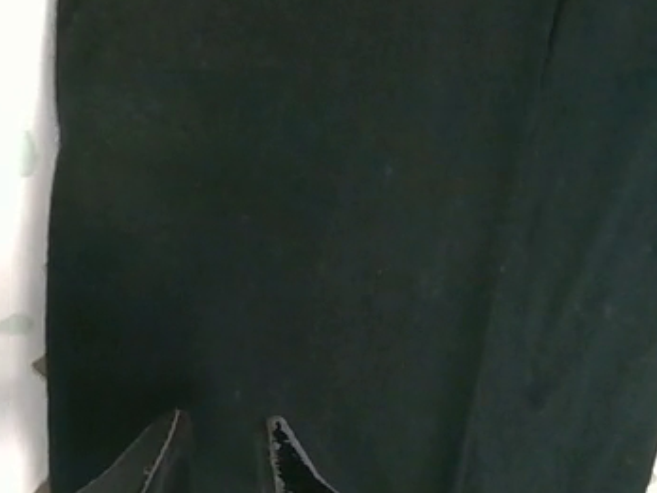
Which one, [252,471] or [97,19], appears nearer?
[97,19]

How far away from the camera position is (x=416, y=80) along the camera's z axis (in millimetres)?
188

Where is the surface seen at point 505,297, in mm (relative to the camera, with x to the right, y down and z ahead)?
(53, 16, 226)

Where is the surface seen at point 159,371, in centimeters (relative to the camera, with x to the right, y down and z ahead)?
(-3.9, 2.9, 16.8)

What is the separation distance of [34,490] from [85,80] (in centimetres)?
9.4

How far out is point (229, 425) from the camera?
18.4cm

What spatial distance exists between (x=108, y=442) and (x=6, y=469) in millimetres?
24

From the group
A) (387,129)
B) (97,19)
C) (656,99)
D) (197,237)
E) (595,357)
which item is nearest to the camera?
(97,19)

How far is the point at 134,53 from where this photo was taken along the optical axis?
14.5 centimetres

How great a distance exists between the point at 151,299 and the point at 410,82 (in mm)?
83

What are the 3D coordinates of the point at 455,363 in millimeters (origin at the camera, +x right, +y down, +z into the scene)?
(38, 35, 222)

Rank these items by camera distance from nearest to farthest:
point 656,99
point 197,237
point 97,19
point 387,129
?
1. point 97,19
2. point 197,237
3. point 387,129
4. point 656,99

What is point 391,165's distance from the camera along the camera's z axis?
0.621 ft

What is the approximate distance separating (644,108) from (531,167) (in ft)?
0.161

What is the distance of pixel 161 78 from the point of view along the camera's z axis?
14.9 cm

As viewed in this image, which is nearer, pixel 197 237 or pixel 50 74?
pixel 50 74

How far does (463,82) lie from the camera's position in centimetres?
19.6

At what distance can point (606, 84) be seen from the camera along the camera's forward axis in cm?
22.8

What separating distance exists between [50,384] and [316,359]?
0.069m

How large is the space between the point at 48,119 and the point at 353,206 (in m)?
0.076

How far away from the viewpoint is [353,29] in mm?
174

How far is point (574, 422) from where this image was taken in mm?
268

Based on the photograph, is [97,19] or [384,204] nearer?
[97,19]
